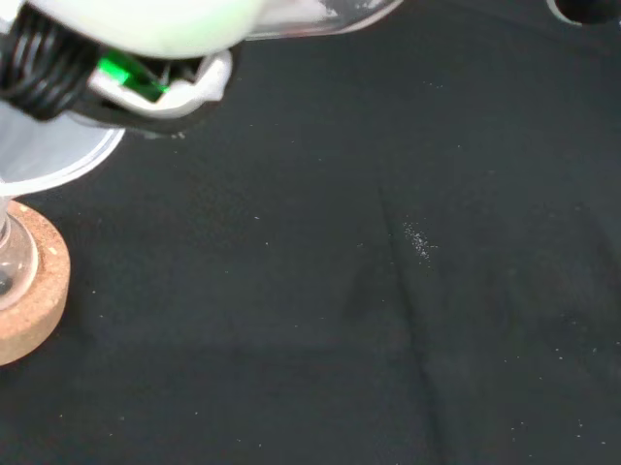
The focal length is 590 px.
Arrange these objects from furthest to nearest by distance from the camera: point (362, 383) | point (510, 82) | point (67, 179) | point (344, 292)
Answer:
point (510, 82) > point (344, 292) > point (362, 383) > point (67, 179)

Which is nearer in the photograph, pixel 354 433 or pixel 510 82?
pixel 354 433

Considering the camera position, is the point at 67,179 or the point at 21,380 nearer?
the point at 67,179

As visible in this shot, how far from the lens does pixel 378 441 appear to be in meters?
0.328

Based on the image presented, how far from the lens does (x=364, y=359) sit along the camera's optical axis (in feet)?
1.158

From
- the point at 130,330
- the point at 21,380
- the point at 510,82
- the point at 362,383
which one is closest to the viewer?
the point at 21,380

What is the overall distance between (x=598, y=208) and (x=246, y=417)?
385 millimetres

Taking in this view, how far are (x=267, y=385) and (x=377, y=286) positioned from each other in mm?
106

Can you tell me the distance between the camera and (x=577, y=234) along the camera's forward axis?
1.643 feet

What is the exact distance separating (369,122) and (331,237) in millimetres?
128

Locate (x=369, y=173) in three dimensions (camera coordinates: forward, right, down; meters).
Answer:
(0.444, 0.042, -0.045)

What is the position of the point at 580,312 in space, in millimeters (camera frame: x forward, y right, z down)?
(449, 201, 60)

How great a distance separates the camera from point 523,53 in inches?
25.18

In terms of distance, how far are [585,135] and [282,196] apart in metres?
0.359

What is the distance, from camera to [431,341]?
38.0 centimetres

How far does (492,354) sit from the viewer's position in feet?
1.293

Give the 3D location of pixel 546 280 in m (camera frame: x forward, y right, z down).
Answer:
(0.454, 0.178, 0.036)

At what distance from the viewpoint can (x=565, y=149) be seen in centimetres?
56.6

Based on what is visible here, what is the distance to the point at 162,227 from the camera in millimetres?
350

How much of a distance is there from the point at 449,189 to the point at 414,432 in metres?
0.204

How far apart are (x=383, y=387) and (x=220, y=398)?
0.321ft

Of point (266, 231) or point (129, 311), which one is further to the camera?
point (266, 231)

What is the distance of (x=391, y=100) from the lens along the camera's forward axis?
505 millimetres
